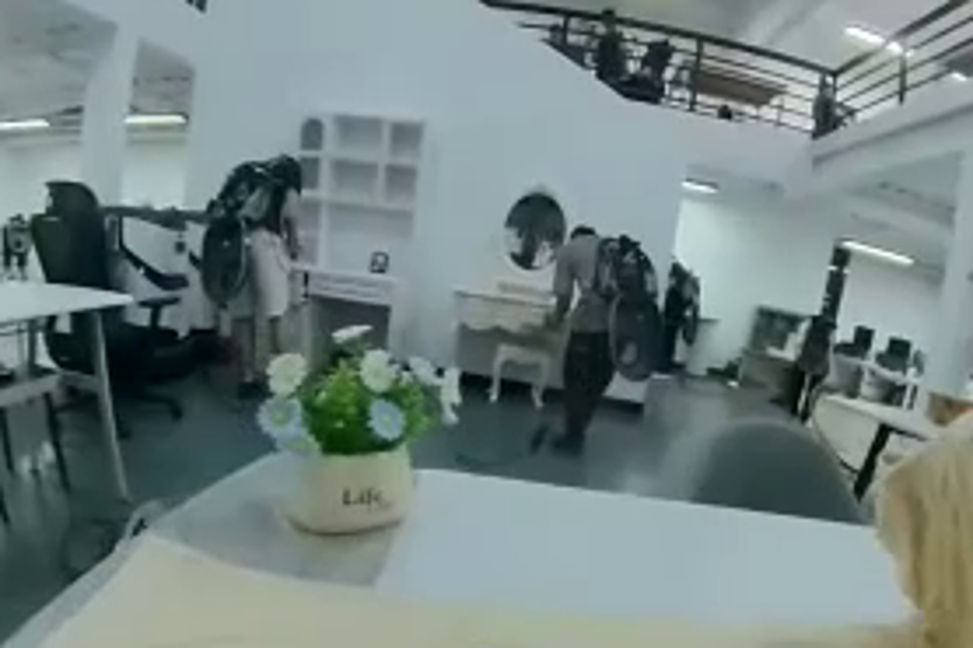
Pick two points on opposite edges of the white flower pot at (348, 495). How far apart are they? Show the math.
Real size ≈ 11.1 cm
Opposite edges: (299, 490), (411, 490)
Apparent size = 411 − 299 = 112 px
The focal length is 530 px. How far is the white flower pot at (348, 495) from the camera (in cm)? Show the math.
Distance from the camera = focal length × real size ÷ apparent size = 530 × 11.1 ÷ 112 = 52.5 cm
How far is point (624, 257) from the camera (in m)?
2.654
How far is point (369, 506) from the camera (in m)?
0.497
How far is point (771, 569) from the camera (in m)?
0.532
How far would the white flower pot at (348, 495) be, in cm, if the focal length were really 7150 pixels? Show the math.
Distance from the camera = focal length × real size ÷ apparent size = 7150 × 11.1 ÷ 112 = 708.6 cm
